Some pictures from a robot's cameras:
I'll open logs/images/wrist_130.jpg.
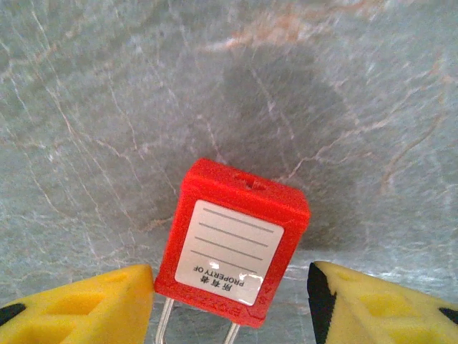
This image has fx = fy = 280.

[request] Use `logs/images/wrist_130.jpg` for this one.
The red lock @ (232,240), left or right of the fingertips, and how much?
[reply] Right 0.1 centimeters
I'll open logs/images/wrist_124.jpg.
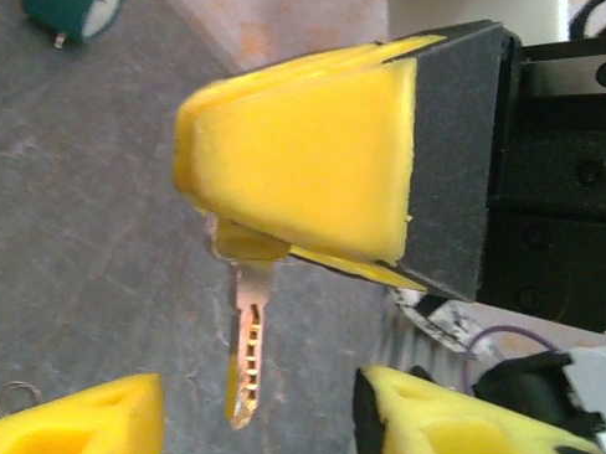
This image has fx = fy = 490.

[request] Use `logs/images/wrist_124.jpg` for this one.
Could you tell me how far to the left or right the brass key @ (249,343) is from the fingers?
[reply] Left 0.2 centimeters
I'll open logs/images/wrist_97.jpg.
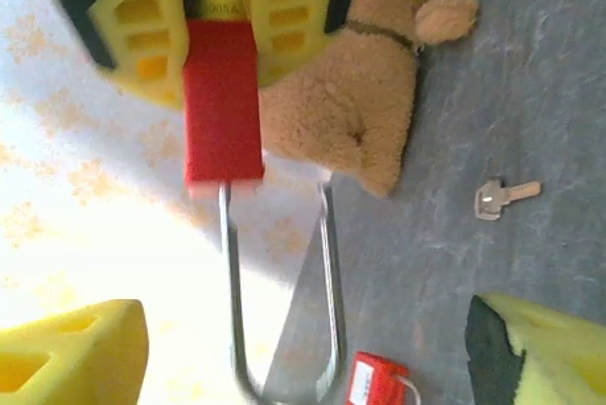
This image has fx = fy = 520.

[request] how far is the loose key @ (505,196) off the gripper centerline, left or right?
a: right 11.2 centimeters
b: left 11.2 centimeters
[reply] a
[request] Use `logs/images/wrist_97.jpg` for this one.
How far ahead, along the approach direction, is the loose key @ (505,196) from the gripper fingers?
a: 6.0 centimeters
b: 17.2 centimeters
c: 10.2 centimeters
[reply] b
